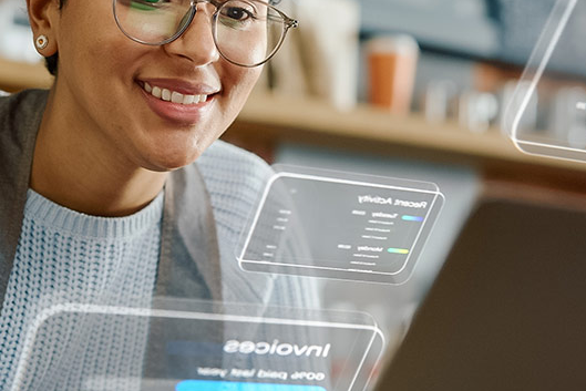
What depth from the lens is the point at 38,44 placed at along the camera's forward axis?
1.35m

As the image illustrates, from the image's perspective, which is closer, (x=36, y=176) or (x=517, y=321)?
(x=517, y=321)

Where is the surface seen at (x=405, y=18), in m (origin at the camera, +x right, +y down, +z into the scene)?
(0.28, -0.43, 2.87)

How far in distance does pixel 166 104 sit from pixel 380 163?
161 cm

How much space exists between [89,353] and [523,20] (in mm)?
2355

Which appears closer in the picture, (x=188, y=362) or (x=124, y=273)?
(x=188, y=362)

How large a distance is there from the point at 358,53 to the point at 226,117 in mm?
1558

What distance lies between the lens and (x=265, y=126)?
2526mm

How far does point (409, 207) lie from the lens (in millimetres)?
950

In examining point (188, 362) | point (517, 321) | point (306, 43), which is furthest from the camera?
point (306, 43)

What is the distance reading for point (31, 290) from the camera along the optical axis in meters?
1.16

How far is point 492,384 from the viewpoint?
0.62 metres

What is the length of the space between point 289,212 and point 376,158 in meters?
1.81

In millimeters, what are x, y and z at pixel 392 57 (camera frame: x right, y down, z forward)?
(230, -318, 2693)

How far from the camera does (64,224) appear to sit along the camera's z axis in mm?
1206

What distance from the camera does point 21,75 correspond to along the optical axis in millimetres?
2240

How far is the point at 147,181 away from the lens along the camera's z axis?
4.10ft

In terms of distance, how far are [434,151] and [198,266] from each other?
1696 millimetres

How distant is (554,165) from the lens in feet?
9.62

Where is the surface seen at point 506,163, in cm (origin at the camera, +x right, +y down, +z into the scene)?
(54, -8, 290)

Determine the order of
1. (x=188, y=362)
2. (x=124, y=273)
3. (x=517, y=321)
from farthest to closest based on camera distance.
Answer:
(x=124, y=273), (x=188, y=362), (x=517, y=321)

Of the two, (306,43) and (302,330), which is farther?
(306,43)

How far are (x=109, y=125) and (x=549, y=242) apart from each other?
0.75 metres
